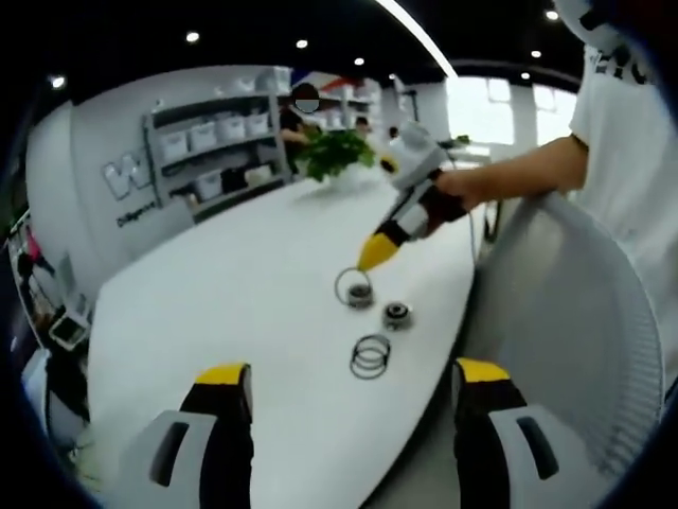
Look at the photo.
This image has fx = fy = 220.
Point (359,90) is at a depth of 344.3 cm.
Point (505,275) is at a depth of 26.6 cm.
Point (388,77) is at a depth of 401.4 cm.
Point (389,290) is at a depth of 35.5 cm.
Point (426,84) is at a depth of 382.5 cm.
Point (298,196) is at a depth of 104.0 cm.
